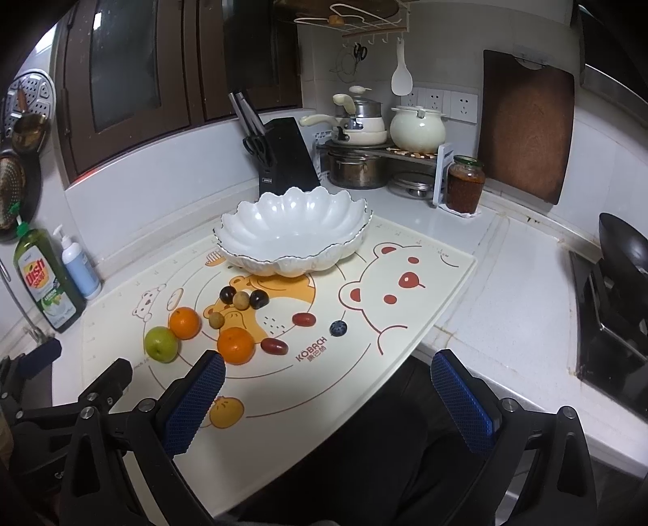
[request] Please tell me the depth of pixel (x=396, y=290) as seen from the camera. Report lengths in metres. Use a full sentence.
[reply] Along the camera's viewing axis, pixel (x=396, y=290) is 0.367 m out.
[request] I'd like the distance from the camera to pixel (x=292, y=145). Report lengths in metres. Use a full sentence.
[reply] Pixel (x=292, y=145) lies at roughly 0.578 m from the camera.
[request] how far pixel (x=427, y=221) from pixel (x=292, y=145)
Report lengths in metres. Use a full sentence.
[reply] The distance separating pixel (x=427, y=221) and pixel (x=292, y=145) is roughly 0.390 m.
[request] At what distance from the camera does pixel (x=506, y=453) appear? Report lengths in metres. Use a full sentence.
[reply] Looking through the camera, pixel (x=506, y=453) is about 0.041 m away.
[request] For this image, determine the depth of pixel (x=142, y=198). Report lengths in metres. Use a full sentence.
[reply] Pixel (x=142, y=198) sits 0.456 m from the camera.
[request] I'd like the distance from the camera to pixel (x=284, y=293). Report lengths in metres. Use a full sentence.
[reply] Looking through the camera, pixel (x=284, y=293) is about 0.375 m away.
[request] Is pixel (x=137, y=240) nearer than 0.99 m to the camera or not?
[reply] yes
